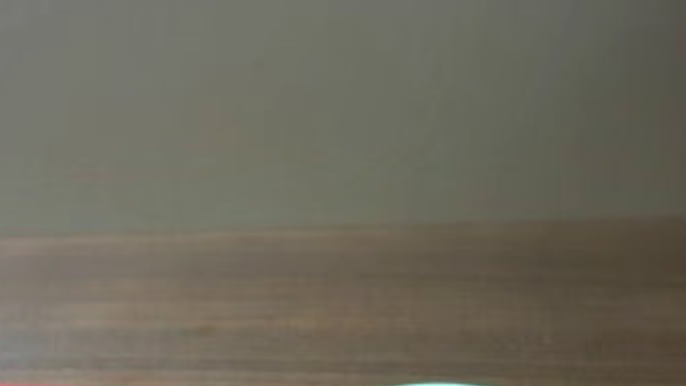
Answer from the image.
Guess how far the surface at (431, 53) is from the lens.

The surface at (431, 53) sits about 54.8 cm away.

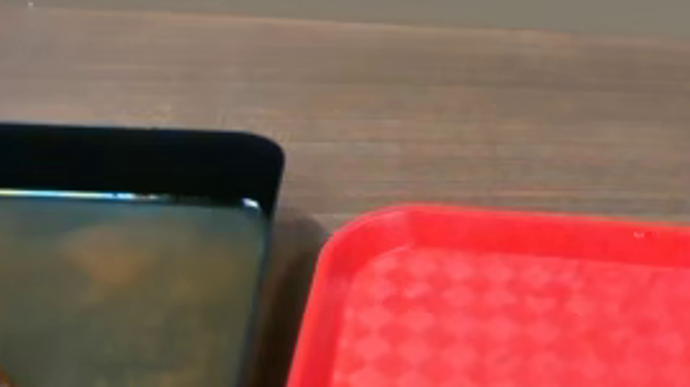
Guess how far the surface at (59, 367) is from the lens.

The surface at (59, 367) sits about 32.5 cm away.

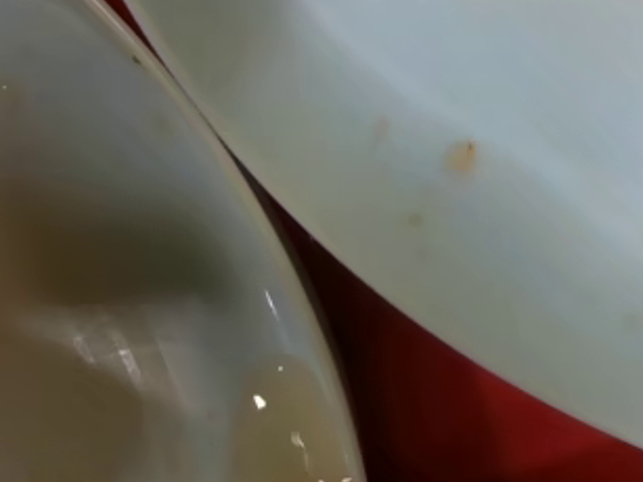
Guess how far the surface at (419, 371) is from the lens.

The surface at (419, 371) sits about 8.8 cm away.

